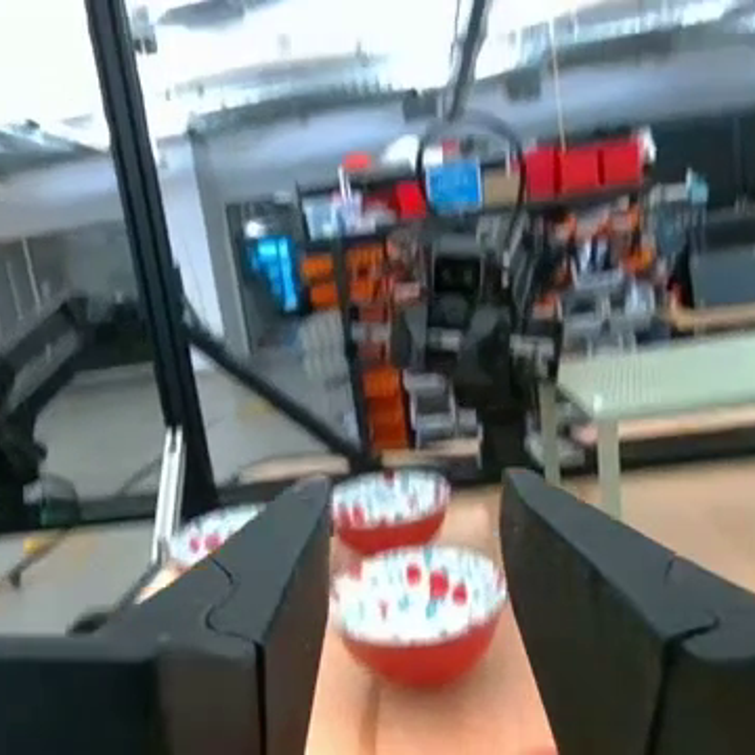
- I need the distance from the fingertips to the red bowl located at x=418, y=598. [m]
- around 0.400 metres
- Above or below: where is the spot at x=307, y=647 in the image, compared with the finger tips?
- below
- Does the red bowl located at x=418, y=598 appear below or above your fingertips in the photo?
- below
